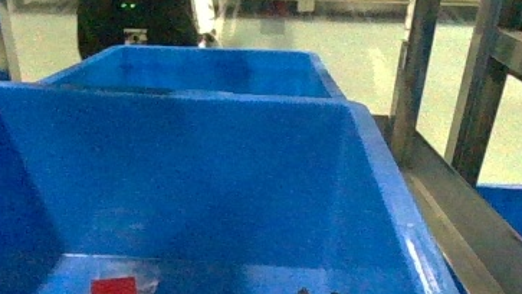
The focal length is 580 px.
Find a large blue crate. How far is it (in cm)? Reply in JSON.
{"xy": [246, 72], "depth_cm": 96.1}
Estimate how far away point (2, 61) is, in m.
0.93
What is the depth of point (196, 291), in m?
0.53
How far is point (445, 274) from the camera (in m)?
0.25
